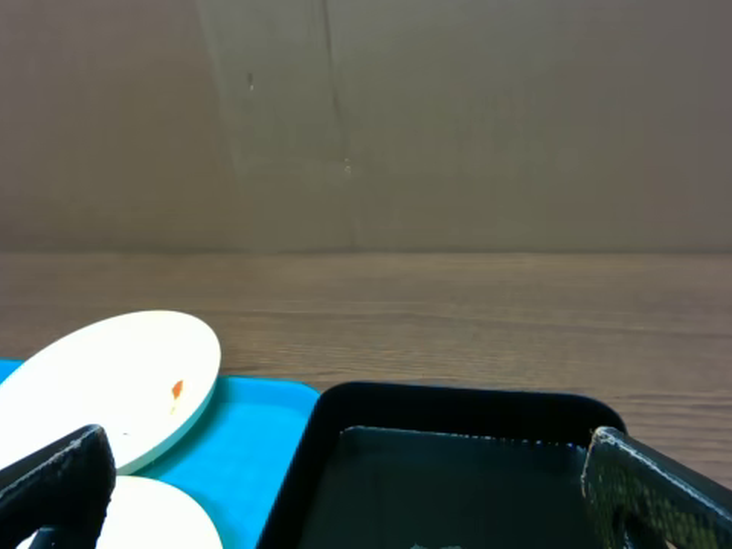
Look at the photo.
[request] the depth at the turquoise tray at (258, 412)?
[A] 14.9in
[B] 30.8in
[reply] A
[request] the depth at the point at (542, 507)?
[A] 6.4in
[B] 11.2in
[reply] B
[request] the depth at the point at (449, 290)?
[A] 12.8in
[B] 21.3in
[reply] B
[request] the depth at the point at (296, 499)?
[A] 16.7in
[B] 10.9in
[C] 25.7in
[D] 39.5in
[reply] B
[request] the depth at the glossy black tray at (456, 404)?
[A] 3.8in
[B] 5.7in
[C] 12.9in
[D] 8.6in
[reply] C
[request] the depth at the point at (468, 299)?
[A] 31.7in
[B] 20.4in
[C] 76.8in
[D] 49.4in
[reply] B
